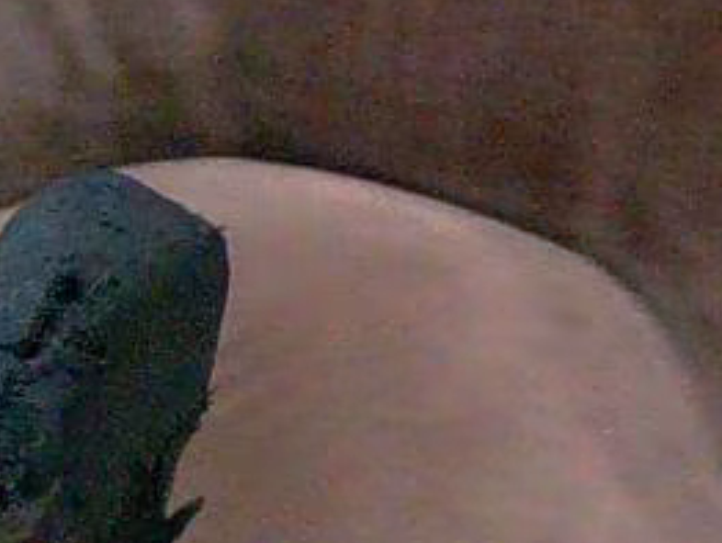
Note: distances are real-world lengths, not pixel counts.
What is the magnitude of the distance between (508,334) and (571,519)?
14.0 centimetres

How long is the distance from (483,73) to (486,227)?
0.11 metres

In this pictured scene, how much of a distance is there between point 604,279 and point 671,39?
6.86 inches

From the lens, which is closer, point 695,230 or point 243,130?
point 695,230

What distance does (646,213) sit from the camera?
2.301 feet

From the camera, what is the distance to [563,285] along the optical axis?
74.6 centimetres

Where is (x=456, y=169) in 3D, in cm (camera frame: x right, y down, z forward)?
(6.8, -7.3, 79.6)

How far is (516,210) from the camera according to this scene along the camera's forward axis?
78.8cm

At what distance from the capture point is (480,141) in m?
0.78

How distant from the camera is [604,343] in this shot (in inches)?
27.72

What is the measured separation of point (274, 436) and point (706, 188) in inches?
11.05

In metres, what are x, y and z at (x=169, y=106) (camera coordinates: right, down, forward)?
(-0.140, -0.123, 0.841)

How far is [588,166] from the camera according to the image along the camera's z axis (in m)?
0.74

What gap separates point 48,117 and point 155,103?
7.4 cm

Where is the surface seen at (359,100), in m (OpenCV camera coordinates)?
(-0.001, -0.123, 0.800)

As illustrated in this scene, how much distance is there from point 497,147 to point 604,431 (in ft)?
0.73

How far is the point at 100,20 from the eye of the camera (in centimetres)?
79.5

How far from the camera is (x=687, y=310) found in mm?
667

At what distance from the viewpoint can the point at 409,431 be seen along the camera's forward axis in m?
0.63

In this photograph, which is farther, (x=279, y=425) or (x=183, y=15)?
(x=183, y=15)
